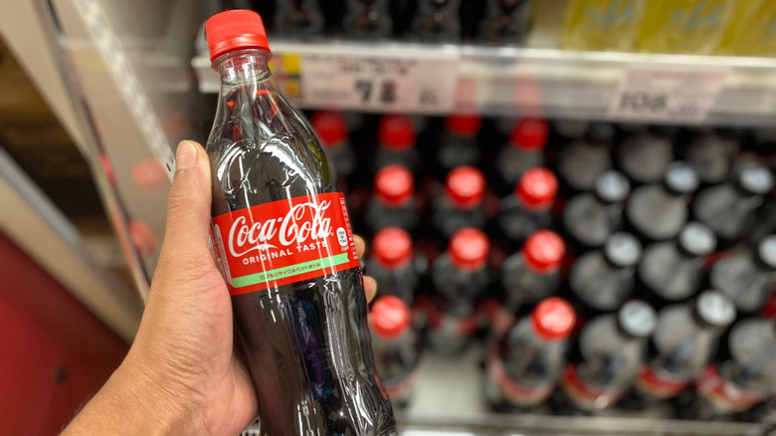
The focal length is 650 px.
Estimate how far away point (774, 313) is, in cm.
51.6
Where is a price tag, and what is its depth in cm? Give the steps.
Location: (380, 81)
Opposite edges: (300, 79), (456, 83)
Size in the image = √((456 - 300)² + (83 - 79)²) = 156 px
Physical size ≈ 9.6 cm
Depth = focal length · physical size / size in the image = 650 · 9.6 / 156 = 40.0 cm
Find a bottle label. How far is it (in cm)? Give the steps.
Location: (284, 242)
Opposite edges: (216, 256), (349, 229)
Size in the image = √((349 - 216)² + (256 - 229)²) = 136 px
Physical size ≈ 6.5 cm
Depth = focal length · physical size / size in the image = 650 · 6.5 / 136 = 31.1 cm
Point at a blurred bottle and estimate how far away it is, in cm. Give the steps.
Location: (680, 347)
Opposite edges: (634, 407), (721, 294)
Size in the image = √((721 - 634)² + (407 - 294)²) = 143 px
Physical size ≈ 11.2 cm
Depth = focal length · physical size / size in the image = 650 · 11.2 / 143 = 50.9 cm
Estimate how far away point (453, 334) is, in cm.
58.5
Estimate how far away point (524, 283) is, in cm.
55.3
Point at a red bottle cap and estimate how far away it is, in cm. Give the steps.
Location: (235, 33)
Opposite edges: (206, 36), (263, 28)
Size in the image = √((263 - 206)² + (36 - 28)²) = 58 px
Physical size ≈ 2.7 cm
Depth = focal length · physical size / size in the image = 650 · 2.7 / 58 = 30.3 cm
